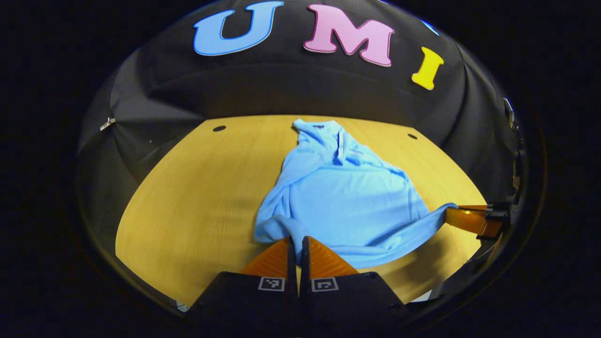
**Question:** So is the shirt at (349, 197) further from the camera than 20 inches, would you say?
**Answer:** no

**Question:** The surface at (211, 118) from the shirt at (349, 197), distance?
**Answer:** That's roughly 25.4 inches.

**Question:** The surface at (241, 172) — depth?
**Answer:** 11.3 inches.

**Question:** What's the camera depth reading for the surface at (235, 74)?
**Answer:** The camera is 15.3 inches from the surface at (235, 74).

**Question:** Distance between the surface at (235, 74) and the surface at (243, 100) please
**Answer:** I'd say 5.3 inches.

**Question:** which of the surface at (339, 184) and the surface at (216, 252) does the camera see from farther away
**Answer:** The surface at (339, 184) is the more distant one.

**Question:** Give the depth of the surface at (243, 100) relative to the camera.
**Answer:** Looks like 19.8 inches.

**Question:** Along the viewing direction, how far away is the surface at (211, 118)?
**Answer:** I'd say 21.5 inches.

